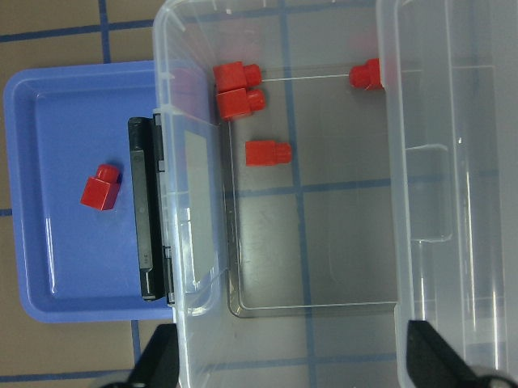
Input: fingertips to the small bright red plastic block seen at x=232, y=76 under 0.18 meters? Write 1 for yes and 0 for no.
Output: 0
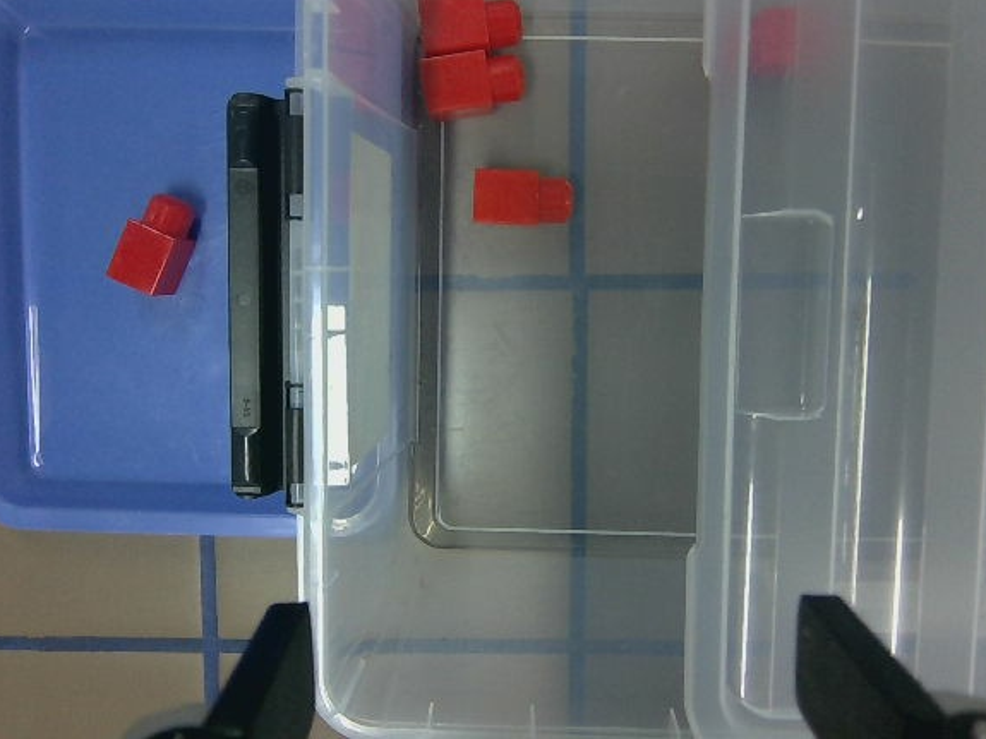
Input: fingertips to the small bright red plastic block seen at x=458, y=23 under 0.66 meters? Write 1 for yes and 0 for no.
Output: 1
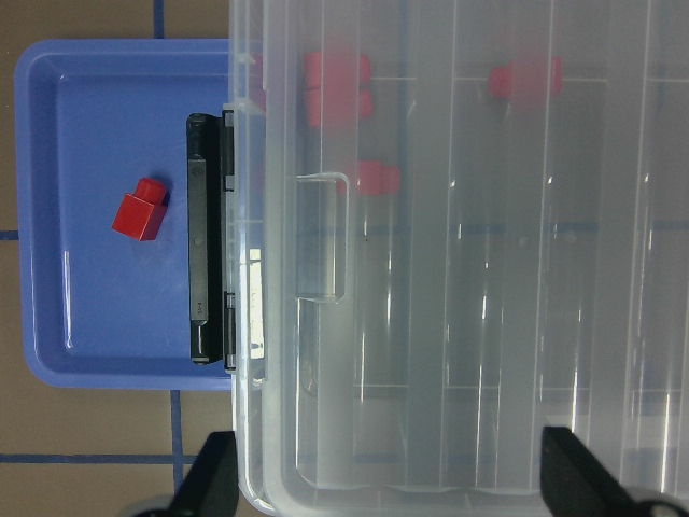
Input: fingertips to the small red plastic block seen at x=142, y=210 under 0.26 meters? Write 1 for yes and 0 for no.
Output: 0
